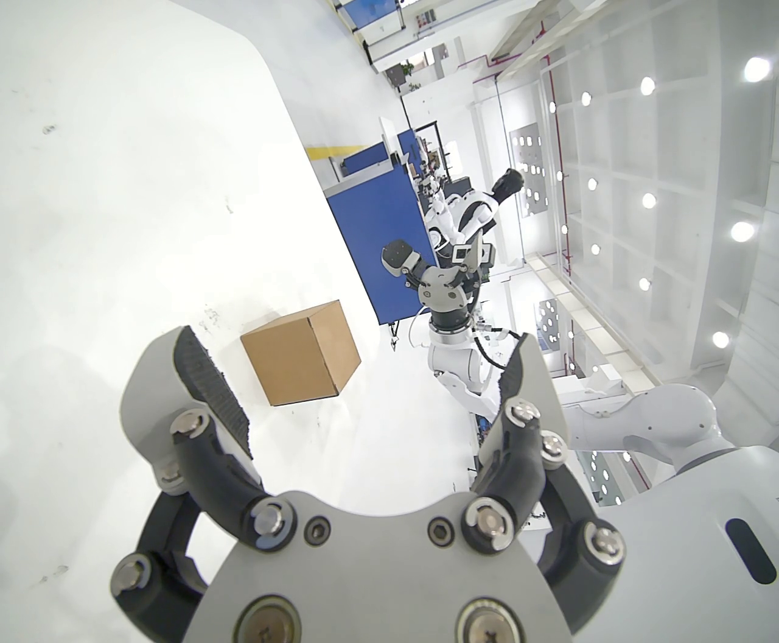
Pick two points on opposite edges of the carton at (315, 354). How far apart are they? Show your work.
Real size ≈ 11.0 cm
Edge pixels: (257, 375), (354, 340)
Size in pixels = √((354 − 257)² + (375 − 340)²) = 103 px
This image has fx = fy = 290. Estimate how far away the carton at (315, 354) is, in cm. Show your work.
Depth = focal length × real size ÷ size in pixels = 290 × 11.0 ÷ 103 = 31.0 cm
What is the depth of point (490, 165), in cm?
658.3
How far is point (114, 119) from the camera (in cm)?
21.0
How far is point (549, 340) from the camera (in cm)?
690.1
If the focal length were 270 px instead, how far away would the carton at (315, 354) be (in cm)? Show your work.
Depth = focal length × real size ÷ size in pixels = 270 × 11.0 ÷ 103 = 28.8 cm
